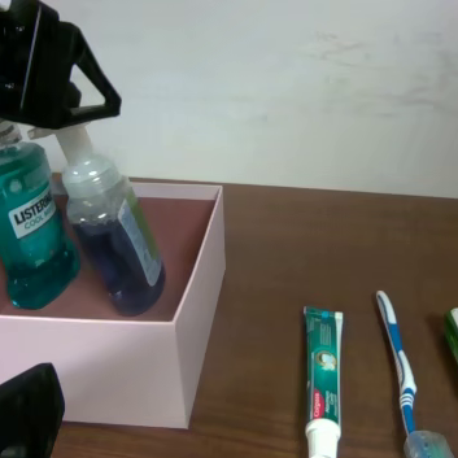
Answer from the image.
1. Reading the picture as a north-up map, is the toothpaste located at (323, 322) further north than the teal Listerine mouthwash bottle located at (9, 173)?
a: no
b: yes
a
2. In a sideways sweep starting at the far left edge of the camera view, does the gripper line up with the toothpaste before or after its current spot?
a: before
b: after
b
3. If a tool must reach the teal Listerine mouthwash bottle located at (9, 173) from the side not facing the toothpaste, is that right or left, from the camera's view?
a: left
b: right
a
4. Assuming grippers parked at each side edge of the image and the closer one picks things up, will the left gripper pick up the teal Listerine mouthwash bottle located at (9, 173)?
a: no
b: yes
b
